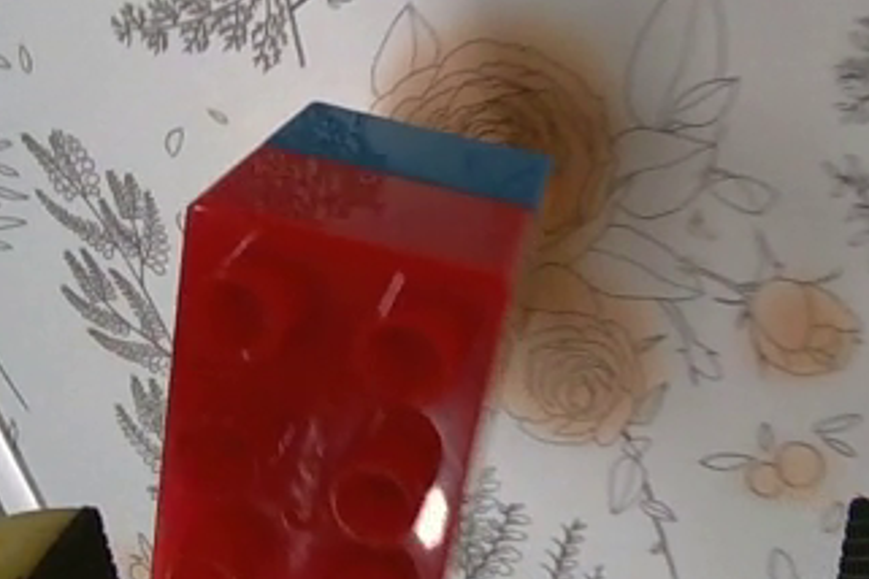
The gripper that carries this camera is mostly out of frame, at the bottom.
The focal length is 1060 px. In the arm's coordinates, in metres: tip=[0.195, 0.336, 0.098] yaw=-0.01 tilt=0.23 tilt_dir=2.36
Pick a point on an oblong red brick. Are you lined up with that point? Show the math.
Oblong red brick: pixel (337, 482)
Going straight down, the gripper lands at: (494, 487)
Offset right in the image ~ -0.015 m
Offset up in the image ~ 0.001 m
Image right, in the arm's axes = (cos(yaw), sin(yaw)) = (cos(-0.01), sin(-0.01)) = (1.000, -0.010)
Image up, in the arm's axes = (-sin(yaw), cos(yaw)) = (0.010, 1.000)
Move = offset right * image right + offset up * image up = -0.015 * (1.000, -0.010) + 0.001 * (0.010, 1.000) = (-0.015, 0.001) m
New position = tip + move = (0.195, 0.336) + (-0.015, 0.001) = (0.180, 0.337) m
Distance to move = sqrt((-0.015)**2 + 0.001**2) = 0.015 m
Lined up (within 0.02 m)? 0.015 < 0.02, so yes
